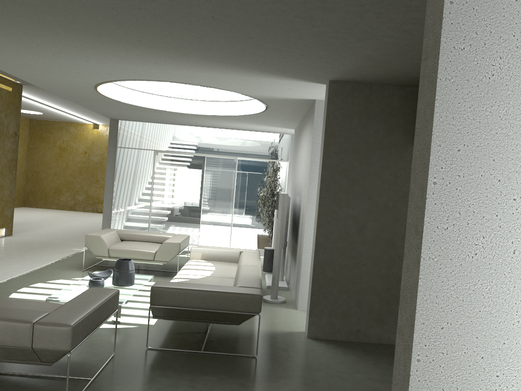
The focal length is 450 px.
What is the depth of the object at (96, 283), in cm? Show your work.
Opposite edges: (88, 282), (104, 282)
True span ≈ 18.3 cm
Apparent span = 104 - 88 = 16 px
Depth = focal length × true span / apparent span = 450 × 18.3 / 16 = 514.7 cm
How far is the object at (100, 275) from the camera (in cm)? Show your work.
Opposite edges: (88, 275), (112, 272)
True span ≈ 30.6 cm
Apparent span = √((112 - 88)² + (275 - 272)²) = 24 px
Depth = focal length × true span / apparent span = 450 × 30.6 / 24 = 573.8 cm
